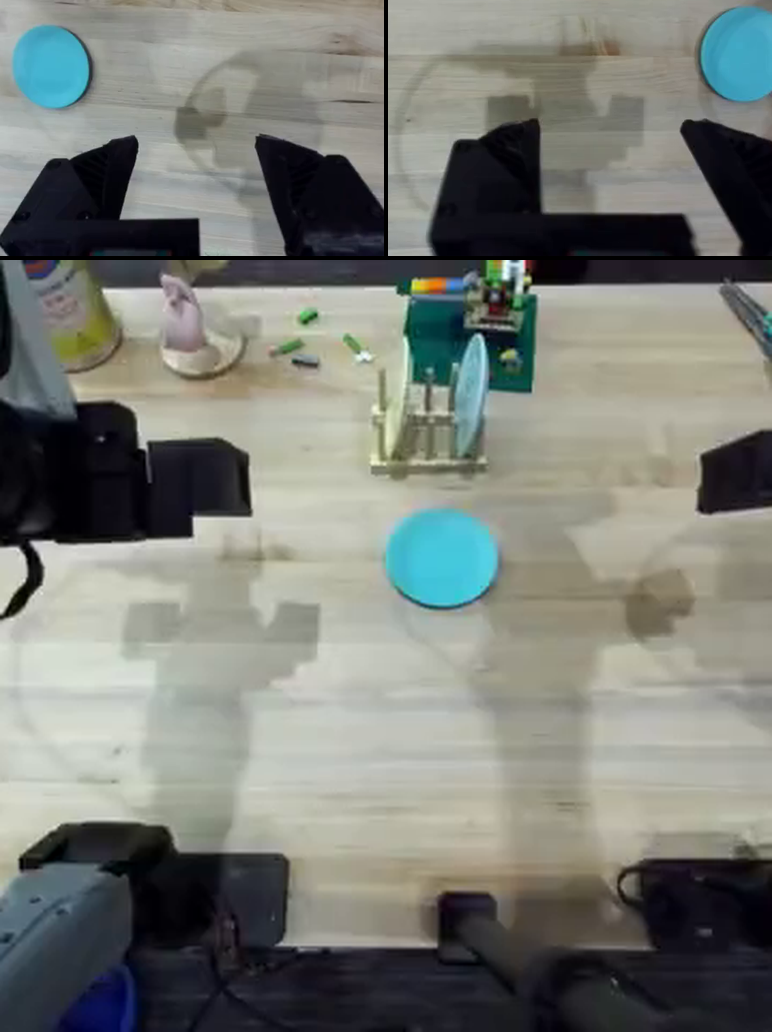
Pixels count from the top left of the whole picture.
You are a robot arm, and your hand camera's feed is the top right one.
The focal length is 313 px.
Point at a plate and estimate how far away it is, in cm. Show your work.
Pixel: (745, 54)
Endpoints: (743, 6), (743, 101)
Apparent span = 101 - 6 = 95 px
Actual span ≈ 11.5 cm
Depth = focal length * actual span / apparent span = 313 * 11.5 / 95 = 37.9 cm
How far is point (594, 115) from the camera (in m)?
0.382
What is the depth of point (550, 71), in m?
0.373
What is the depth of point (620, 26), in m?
0.376
